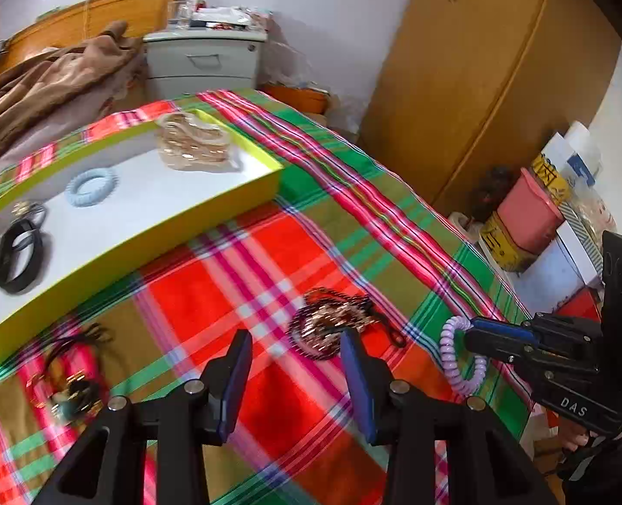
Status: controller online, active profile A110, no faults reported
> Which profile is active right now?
Profile A110
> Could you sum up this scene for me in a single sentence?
Black robot grippers reach over a colourful plaid cloth with hair ties and bracelet-like accessories lying on it, next to a shallow tray, in a cluttered room.
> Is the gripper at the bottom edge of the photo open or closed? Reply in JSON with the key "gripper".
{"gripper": "open"}
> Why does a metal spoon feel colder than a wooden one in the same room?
Metal conducts heat away from your hand faster than wood does.
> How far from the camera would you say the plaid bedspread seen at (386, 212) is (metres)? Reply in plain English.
The camera is separated from the plaid bedspread seen at (386, 212) by 0.263 meters.
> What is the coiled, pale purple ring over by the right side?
It looks like a spiral hair tie.
